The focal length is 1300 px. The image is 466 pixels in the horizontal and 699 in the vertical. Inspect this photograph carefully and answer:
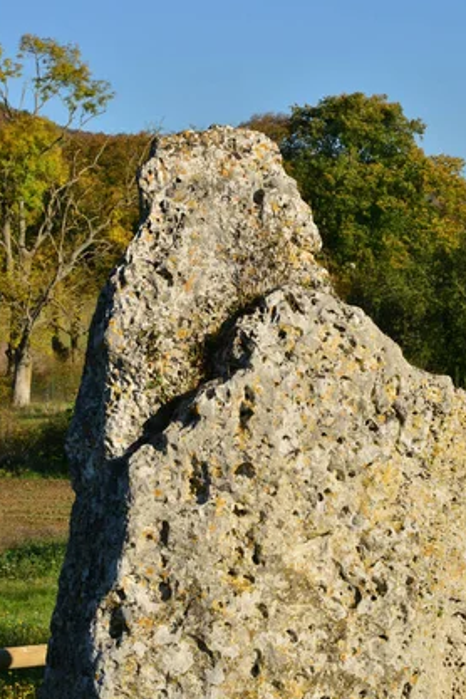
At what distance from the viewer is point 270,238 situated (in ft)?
20.0

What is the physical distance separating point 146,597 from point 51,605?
9249 mm

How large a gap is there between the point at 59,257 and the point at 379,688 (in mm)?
45228

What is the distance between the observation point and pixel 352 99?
72839mm

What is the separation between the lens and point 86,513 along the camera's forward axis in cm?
554

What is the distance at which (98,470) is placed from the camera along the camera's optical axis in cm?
559

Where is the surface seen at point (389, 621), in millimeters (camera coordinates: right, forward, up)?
(678, 5572, -1175)

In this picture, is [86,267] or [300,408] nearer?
[300,408]

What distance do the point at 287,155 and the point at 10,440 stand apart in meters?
42.7

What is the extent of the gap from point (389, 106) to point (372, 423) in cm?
6967

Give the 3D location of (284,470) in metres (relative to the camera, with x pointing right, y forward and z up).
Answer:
(0.21, 5.38, -0.50)

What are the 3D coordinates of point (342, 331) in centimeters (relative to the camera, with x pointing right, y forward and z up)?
(48, 567, 8)

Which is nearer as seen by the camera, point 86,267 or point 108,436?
point 108,436

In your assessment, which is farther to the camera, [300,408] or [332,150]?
[332,150]

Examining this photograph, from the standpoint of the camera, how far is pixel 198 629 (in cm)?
516

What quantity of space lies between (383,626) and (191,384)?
1348mm

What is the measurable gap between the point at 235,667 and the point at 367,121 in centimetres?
6918

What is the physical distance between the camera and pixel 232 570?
5251mm

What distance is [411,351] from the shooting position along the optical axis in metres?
33.6

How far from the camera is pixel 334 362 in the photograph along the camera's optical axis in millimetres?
5588

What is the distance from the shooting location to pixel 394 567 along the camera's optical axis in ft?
18.5

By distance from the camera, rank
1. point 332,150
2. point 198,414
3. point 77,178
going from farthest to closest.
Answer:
1. point 332,150
2. point 77,178
3. point 198,414

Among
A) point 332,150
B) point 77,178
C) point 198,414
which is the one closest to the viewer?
point 198,414
